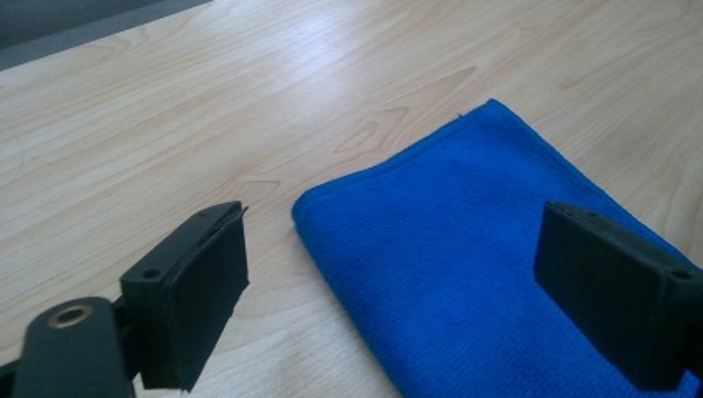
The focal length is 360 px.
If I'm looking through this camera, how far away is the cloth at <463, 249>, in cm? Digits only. 18.0
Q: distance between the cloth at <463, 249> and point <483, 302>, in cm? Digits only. 2.7
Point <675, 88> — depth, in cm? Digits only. 26.6
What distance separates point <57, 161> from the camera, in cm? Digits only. 20.1
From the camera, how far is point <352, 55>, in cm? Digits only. 26.6
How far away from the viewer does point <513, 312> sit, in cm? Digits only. 16.3
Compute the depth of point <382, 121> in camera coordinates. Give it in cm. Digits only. 23.1
